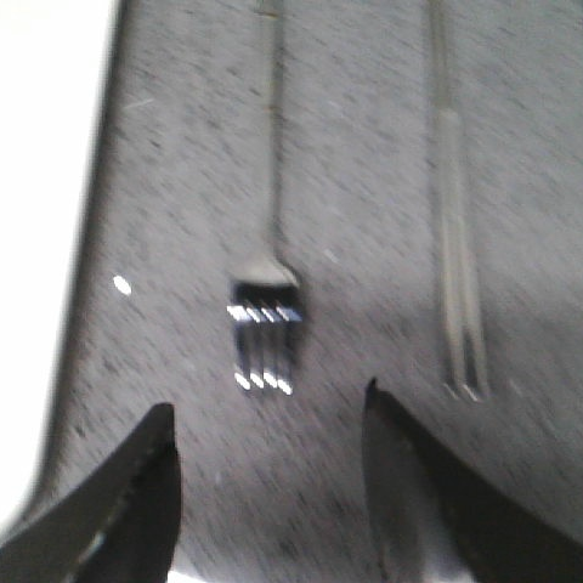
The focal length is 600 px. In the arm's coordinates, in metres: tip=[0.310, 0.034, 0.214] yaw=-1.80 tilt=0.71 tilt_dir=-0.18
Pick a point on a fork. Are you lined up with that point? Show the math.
Fork: at (265, 310)
Spot straight below the gripper: (287, 465)
Gap right in the picture ≈ -0.006 m
Gap up in the picture ≈ 0.055 m
Picture right, in the arm's axes = (cos(yaw), sin(yaw)) = (cos(-1.80), sin(-1.80)) = (-0.227, -0.974)
Picture up, in the arm's axes = (-sin(yaw), cos(yaw)) = (0.974, -0.227)
Move = gap right · picture right + gap up · picture up = -0.006 · (-0.227, -0.974) + 0.055 · (0.974, -0.227) = (0.055, -0.007) m
New position = tip + move = (0.310, 0.034) + (0.055, -0.007) = (0.365, 0.027) m
Length of the move = √(0.055² + (-0.007)²) = 0.055 m
Lined up (within 0.02 m)? 0.055 ≥ 0.02, so no
